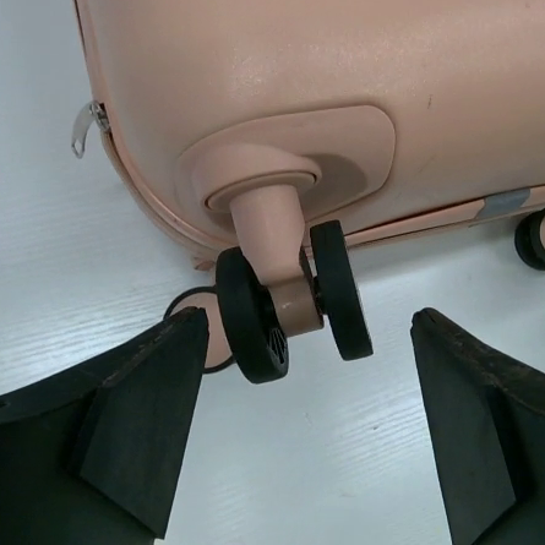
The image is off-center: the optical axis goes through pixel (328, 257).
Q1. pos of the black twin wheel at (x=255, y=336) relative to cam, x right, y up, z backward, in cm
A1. (-2.5, -2.7, -16.6)

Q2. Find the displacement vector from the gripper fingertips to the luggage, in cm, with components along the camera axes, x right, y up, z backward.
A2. (-0.6, 6.3, -0.3)

